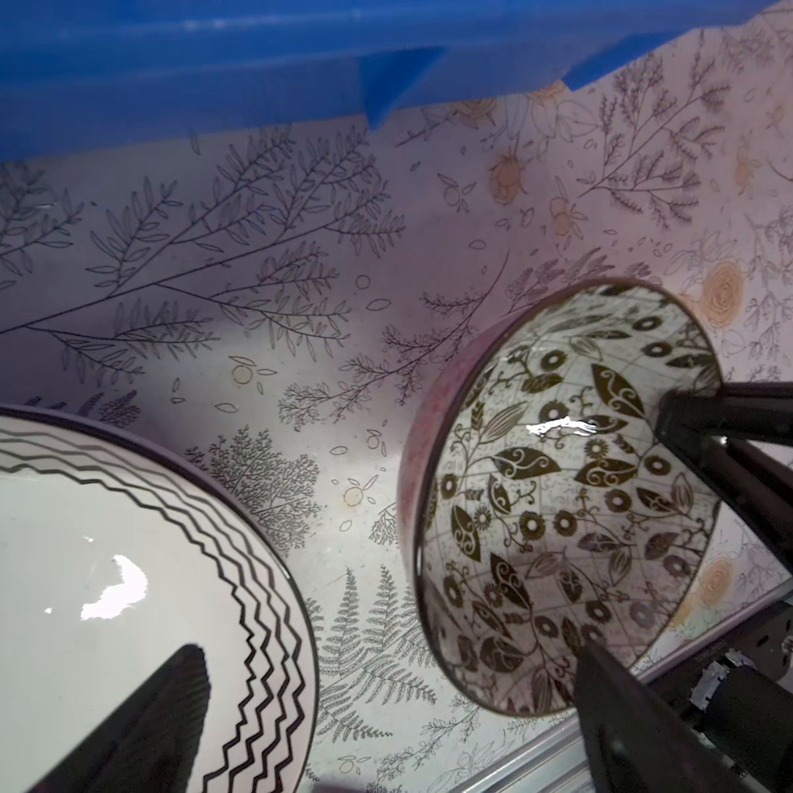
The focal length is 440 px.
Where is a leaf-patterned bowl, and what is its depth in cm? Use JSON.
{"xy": [553, 494], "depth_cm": 17.7}
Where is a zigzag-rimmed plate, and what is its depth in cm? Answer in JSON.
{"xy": [4, 590], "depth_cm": 15.3}
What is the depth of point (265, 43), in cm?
7.9
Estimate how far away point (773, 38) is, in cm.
25.6
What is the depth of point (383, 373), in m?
0.203
